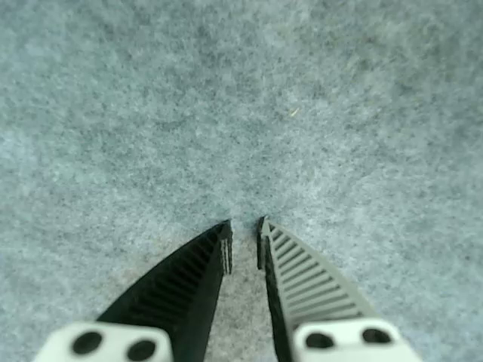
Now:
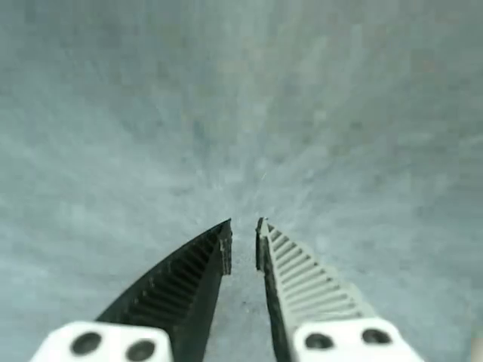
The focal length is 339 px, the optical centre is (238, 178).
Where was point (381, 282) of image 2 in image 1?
[433, 273]
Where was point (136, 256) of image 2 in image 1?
[101, 208]
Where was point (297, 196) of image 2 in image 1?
[342, 148]
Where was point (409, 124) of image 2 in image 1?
out of view
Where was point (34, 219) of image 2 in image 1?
out of view
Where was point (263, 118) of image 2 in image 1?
[310, 15]
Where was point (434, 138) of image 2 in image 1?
out of view
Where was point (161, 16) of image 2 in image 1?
out of view
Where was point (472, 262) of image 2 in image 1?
out of view
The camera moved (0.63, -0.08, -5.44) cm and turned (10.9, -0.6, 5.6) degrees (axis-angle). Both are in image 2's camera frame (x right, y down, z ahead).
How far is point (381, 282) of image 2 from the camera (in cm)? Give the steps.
Same point in image 1: (433, 273)
Lens distortion: small
Without the rotation = (433, 273) rotated by (-10.9, 0.6, -5.6) degrees = (464, 326)
Disparity in x = 464 - 381 = 83 px
Pixels from centre = 464 - 238 = 226 px
Depth = (focal length * move right - pixels from centre * move ahead) / disparity = (339 * 0.63 - 226 * (-5.44)) / 83 = (213.57 - (-1229.44)) / 83 = 1443.01 / 83 = 17.4 cm
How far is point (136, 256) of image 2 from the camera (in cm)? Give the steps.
Same point in image 1: (101, 208)
Lens distortion: small
Without the rotation = (101, 208) rotated by (-10.9, 0.6, -5.6) degrees = (107, 288)
Disparity in y = 288 - 256 = 32 px
Pixels from centre = 288 - 178 = 110 px
Depth = (focal length * move down - pixels from centre * move ahead) / disparity = (339 * (-0.08) - 110 * (-5.44)) / 32 = (-27.12 - (-598.4)) / 32 = 571.28 / 32 = 17.9 cm
